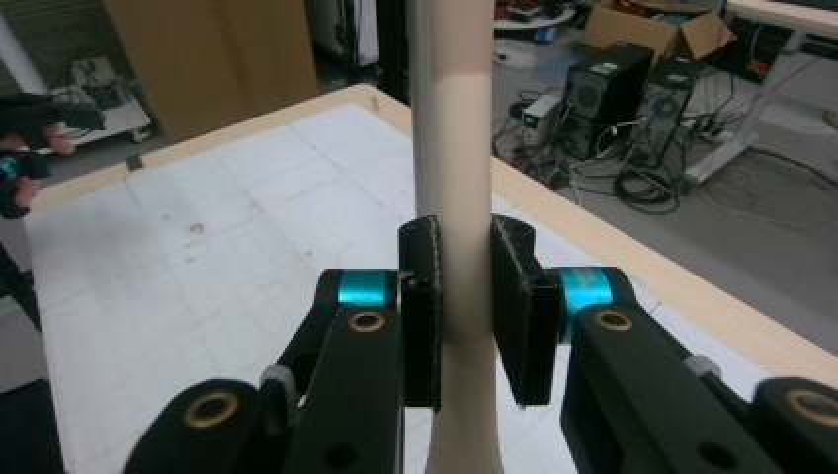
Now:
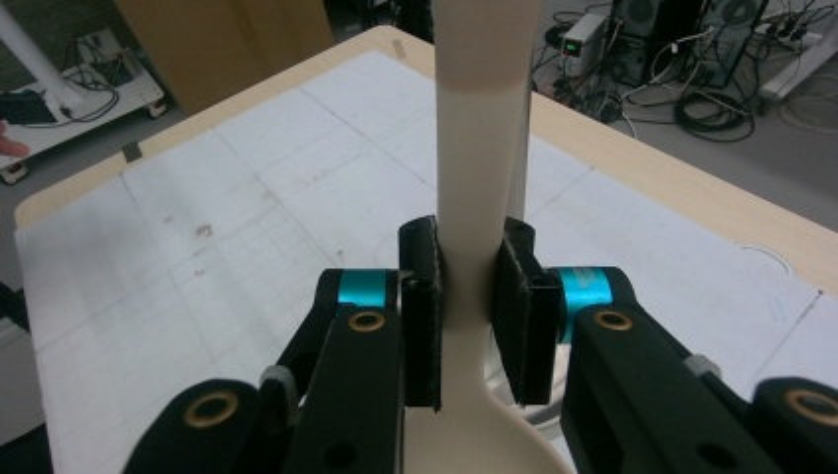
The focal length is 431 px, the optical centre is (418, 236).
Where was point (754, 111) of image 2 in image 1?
[678, 190]
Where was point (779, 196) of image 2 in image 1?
[695, 263]
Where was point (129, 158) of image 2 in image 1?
[131, 168]
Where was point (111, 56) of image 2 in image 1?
[104, 81]
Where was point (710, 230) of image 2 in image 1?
[594, 258]
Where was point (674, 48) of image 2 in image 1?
[614, 131]
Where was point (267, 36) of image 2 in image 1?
[258, 81]
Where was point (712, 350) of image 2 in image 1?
hidden
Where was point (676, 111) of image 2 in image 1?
[616, 184]
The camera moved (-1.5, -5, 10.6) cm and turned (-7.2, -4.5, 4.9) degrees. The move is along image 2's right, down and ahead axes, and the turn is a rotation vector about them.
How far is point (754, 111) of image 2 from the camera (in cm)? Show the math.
In image 1: (678, 190)
Lens distortion: small
With the camera's turn undone = (678, 190) rotated by (7.2, 4.5, -4.9) degrees = (726, 105)
Shift in x = 726 − 754 = -28 px
Pixels from centre = 726 − 418 = 308 px
Depth = (focal length × move right − pixels from centre × move ahead) ÷ shift = (431 × (-1.5) − 308 × 10.6) ÷ (-28) = (-646.5 − 3264.8) ÷ (-28) = -3911.3 ÷ (-28) = 139.7 cm
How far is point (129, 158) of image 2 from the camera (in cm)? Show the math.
In image 1: (131, 168)
Lens distortion: small
With the camera's turn undone = (131, 168) rotated by (7.2, 4.5, -4.9) degrees = (165, 139)
Shift in x = 165 − 129 = 36 px
Pixels from centre = 165 − 418 = -253 px
Depth = (focal length × move right − pixels from centre × move ahead) ÷ shift = (431 × (-1.5) − (-253) × 10.6) ÷ 36 = (-646.5 − (-2681.8)) ÷ 36 = 2035.3 ÷ 36 = 56.5 cm
